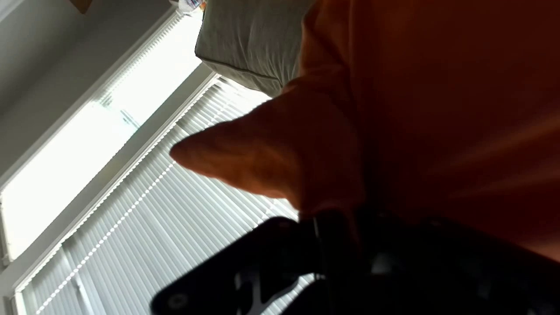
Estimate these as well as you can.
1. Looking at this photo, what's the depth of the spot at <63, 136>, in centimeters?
181.2
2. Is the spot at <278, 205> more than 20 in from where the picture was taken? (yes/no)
Yes
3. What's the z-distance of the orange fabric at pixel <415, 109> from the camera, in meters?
0.155
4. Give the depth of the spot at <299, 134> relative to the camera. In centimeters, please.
14.4
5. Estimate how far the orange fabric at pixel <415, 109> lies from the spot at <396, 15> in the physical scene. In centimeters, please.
4.8
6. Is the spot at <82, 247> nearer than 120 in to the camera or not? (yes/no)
Yes
